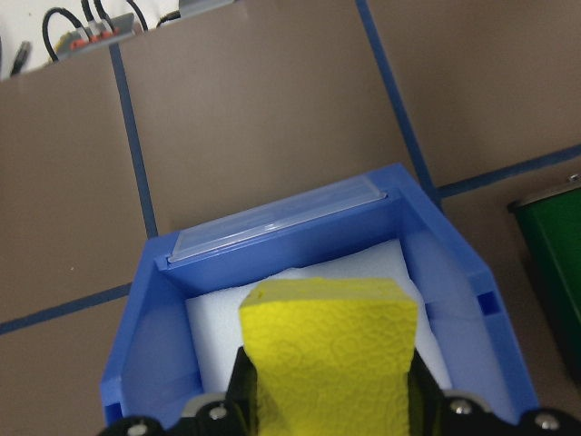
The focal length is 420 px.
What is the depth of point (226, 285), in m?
0.325
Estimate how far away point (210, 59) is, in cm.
40.6
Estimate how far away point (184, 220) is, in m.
0.373
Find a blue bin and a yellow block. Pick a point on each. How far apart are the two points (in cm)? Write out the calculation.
Blue bin: pixel (323, 224), depth: about 29.1 cm
Yellow block: pixel (329, 342), depth: about 13.9 cm
Difference in the image plane: about 3.8 cm
Depth difference = 29.1 - 13.9 = 15.2 cm
Straight-line distance = sqrt(difference in the image plane^2 + depth difference^2) = sqrt(3.8^2 + 15.2^2) = 15.7 cm
